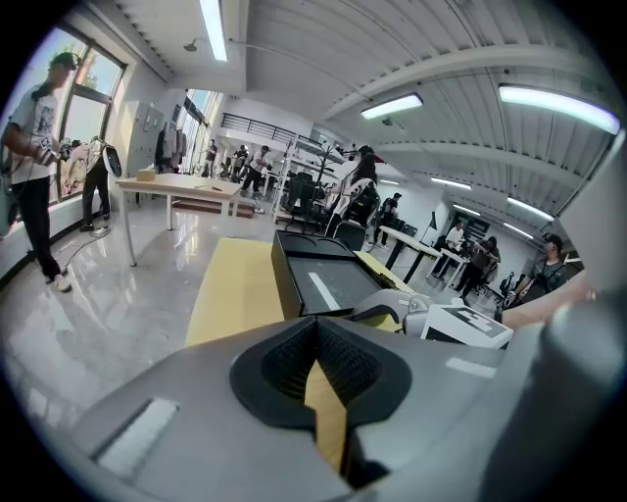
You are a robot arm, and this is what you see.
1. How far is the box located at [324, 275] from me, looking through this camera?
The camera is 72.4 centimeters from the box located at [324, 275].
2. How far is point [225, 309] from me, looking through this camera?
The camera is 54.5 centimeters from point [225, 309].
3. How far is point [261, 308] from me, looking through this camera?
The camera is 61.7 centimeters from point [261, 308].
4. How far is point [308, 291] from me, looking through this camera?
The camera is 58.6 centimeters from point [308, 291].
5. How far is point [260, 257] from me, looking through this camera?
The camera is 98.3 centimeters from point [260, 257].
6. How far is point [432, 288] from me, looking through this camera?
The camera is 680.9 centimeters from point [432, 288].
